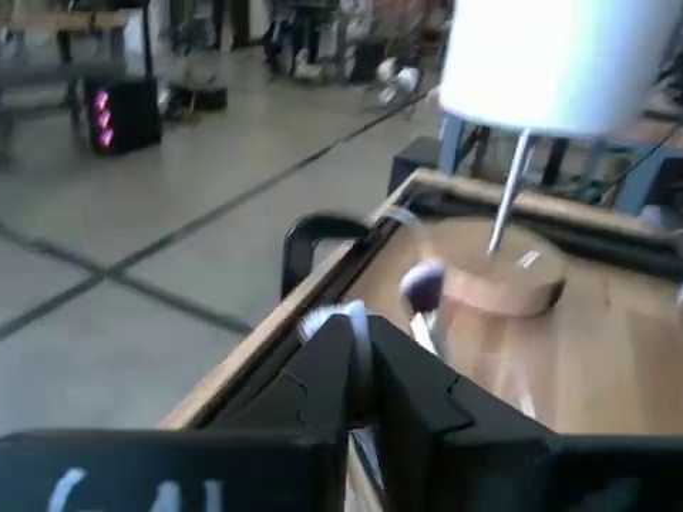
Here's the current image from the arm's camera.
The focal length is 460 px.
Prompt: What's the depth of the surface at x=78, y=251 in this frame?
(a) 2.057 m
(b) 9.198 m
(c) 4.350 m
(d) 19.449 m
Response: (a)

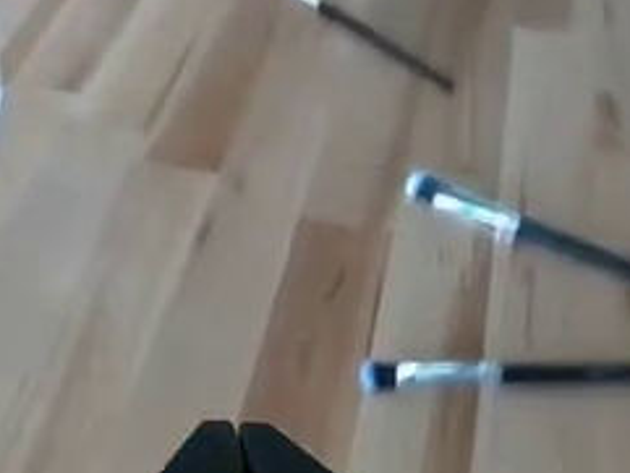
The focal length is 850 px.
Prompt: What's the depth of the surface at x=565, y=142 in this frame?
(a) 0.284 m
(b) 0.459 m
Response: (b)

